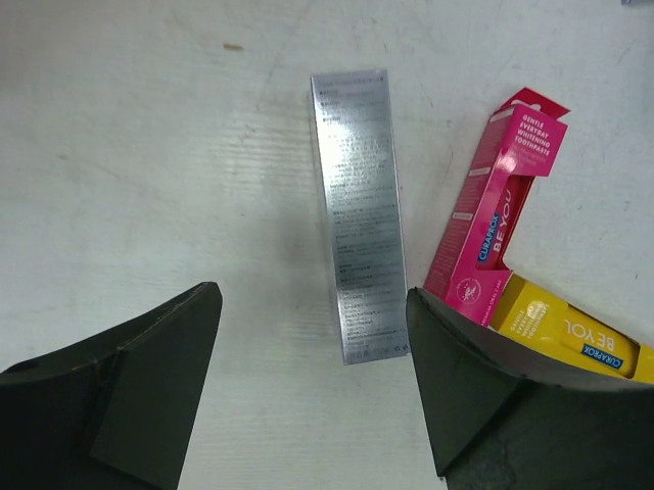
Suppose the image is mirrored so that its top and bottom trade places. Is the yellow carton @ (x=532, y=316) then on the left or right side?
right
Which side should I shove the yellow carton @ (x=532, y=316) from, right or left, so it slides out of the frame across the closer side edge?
left
